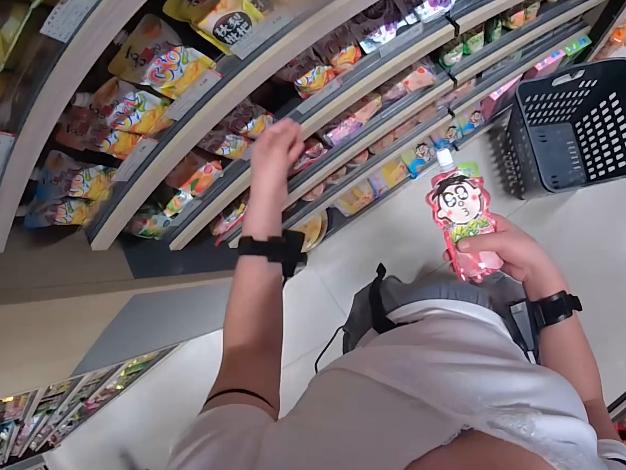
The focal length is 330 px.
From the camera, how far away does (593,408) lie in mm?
245

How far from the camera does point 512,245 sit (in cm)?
35.5

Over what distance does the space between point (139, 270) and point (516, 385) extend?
2.607 ft

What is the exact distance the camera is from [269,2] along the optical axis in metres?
0.36

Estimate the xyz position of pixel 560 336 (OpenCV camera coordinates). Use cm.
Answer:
(30.7, 12.6, 31.4)

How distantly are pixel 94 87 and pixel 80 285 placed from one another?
452mm

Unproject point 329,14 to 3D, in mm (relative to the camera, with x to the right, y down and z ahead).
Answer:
(14, -293, 369)

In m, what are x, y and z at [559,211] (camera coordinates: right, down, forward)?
(1.027, -0.108, 1.108)

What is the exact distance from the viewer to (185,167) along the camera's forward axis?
23.54 inches

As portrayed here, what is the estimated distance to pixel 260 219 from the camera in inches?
17.25

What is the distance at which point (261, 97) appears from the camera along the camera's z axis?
64.1cm

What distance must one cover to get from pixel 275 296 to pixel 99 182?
0.35 m

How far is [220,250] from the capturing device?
0.96m

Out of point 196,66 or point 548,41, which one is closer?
point 196,66

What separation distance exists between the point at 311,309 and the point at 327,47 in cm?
122.5

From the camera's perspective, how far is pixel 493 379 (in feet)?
0.69

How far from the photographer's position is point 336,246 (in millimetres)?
1409

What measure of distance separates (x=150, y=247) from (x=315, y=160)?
464 millimetres

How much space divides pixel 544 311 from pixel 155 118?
586 mm
